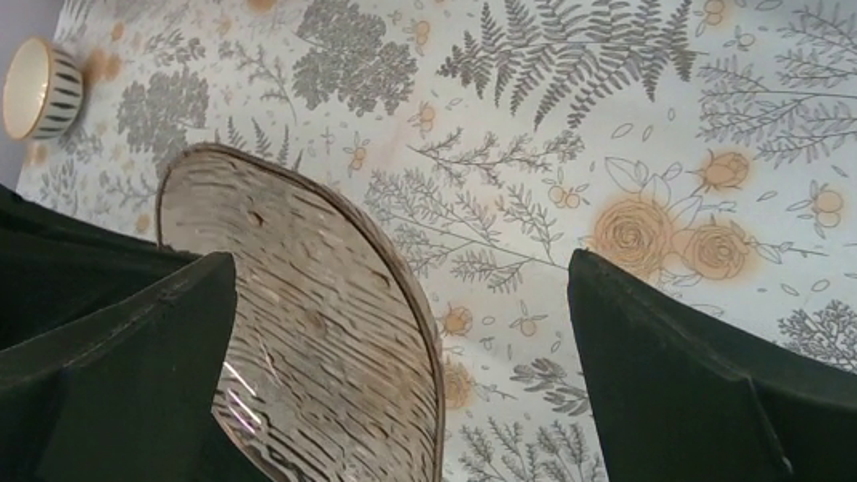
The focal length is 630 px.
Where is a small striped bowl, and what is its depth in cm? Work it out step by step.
Pixel: (44, 90)
Edges: (44, 39), (44, 138)
Apparent span = 138 − 39 = 99 px
Real span ≈ 10.4 cm
Distance = focal length × real span ÷ apparent span = 630 × 10.4 ÷ 99 = 66.2 cm
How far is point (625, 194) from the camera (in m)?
0.331
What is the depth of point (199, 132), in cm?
56.0
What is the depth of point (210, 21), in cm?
56.9
